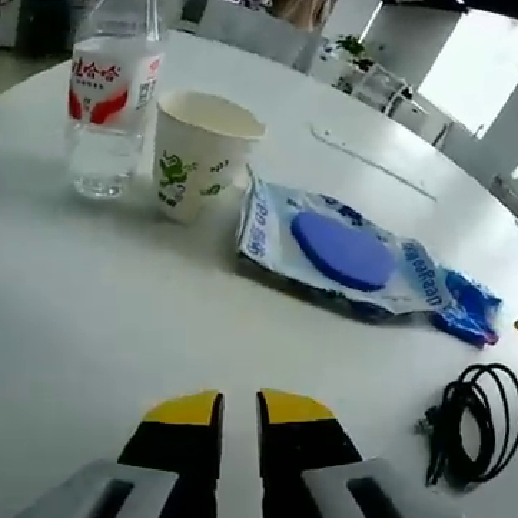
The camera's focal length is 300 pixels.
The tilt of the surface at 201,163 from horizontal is 87 degrees.
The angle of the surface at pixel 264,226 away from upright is 60 degrees.
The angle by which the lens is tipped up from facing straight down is 47 degrees.
